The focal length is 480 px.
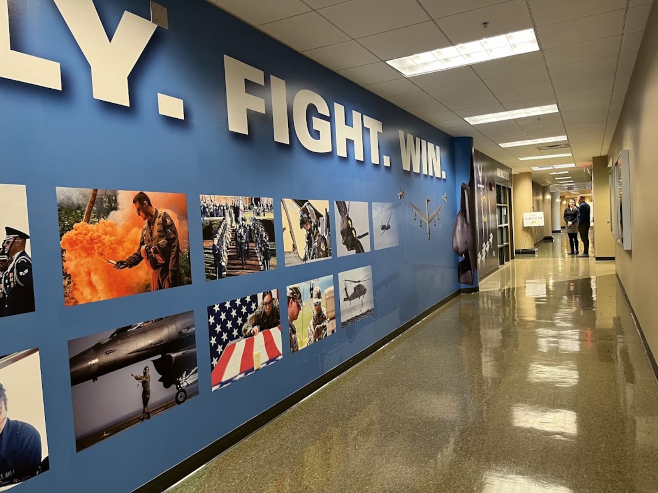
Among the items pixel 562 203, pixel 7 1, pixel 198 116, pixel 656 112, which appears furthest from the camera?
pixel 562 203

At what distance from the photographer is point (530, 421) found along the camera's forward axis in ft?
11.0

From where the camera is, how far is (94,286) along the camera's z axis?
2.38 metres

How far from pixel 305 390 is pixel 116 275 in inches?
82.6

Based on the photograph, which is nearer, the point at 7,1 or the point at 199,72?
the point at 7,1

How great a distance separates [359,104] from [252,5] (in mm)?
2148

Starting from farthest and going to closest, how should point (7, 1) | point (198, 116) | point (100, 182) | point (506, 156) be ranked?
point (506, 156) > point (198, 116) > point (100, 182) > point (7, 1)

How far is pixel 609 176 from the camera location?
1030 centimetres

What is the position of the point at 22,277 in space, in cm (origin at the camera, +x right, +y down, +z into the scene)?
(-134, 14, 208)

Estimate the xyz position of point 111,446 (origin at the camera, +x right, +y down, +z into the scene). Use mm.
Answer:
(-1110, 1022, 2434)

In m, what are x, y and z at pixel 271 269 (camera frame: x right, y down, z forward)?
(-0.44, 0.18, 3.66)

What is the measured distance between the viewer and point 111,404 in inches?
96.6

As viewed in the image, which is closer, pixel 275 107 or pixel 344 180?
pixel 275 107

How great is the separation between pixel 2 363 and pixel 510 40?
4.31 m

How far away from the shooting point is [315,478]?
2.77m

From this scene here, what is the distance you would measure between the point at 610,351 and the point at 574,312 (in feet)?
6.71

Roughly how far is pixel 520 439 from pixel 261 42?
3.37 metres

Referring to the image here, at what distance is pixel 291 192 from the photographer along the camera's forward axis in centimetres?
393

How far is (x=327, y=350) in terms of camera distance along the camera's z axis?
14.4 feet

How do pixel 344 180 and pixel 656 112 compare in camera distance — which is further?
pixel 344 180

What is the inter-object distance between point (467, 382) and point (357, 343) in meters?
1.21

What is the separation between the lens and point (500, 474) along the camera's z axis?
8.80 ft

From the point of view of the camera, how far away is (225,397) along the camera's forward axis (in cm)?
319
